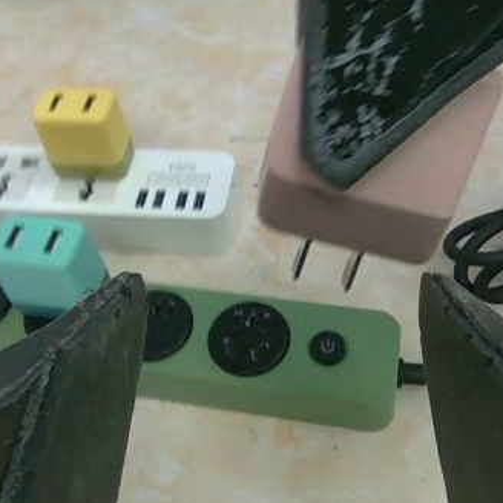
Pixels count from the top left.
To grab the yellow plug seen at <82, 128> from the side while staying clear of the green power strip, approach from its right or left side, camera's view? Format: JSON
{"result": "left"}
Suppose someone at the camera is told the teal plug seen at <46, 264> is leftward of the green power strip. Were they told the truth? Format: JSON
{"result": "yes"}
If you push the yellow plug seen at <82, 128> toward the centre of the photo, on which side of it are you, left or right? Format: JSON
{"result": "left"}
